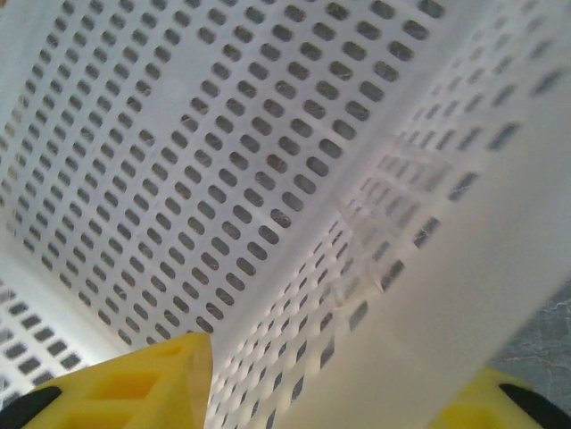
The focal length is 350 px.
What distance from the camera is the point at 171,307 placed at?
0.185 metres

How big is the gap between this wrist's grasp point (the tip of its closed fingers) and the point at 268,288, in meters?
0.076

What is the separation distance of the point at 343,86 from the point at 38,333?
223 millimetres

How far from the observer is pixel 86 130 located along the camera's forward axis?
0.190 metres

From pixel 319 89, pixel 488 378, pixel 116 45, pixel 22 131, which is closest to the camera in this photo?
pixel 488 378

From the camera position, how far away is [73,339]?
202mm

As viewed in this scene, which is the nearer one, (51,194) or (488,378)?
(488,378)

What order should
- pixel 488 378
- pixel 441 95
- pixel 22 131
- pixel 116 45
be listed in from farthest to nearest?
1. pixel 22 131
2. pixel 116 45
3. pixel 441 95
4. pixel 488 378

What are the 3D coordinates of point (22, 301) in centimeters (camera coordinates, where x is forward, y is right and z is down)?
(21.2, -15.8, 5.3)

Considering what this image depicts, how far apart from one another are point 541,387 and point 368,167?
0.114m

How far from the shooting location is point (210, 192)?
0.174m

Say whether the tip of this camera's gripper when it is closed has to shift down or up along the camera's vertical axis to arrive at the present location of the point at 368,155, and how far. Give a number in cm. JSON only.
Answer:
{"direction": "up", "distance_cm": 6.1}

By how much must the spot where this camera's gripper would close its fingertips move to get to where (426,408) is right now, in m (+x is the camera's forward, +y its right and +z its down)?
(-0.038, 0.022, -0.004)

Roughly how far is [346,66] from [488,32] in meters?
0.054

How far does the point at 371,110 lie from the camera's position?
0.151 metres

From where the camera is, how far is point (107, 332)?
19.7 cm

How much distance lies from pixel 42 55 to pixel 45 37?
1.0 cm

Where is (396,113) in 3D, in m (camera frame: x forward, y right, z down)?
(0.148, 0.049, -0.043)

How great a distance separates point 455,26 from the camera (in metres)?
0.137

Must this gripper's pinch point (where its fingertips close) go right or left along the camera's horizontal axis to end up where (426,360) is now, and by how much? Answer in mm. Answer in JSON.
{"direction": "right", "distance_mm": 22}

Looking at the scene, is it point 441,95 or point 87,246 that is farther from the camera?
point 87,246

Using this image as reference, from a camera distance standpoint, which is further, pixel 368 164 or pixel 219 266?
pixel 219 266

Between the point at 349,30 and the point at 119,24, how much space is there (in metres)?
0.119

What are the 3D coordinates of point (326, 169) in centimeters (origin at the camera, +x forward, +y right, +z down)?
(15.8, 2.1, -2.1)

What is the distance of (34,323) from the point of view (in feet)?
0.690

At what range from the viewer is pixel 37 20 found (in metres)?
0.188

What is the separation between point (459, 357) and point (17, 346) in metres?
0.252
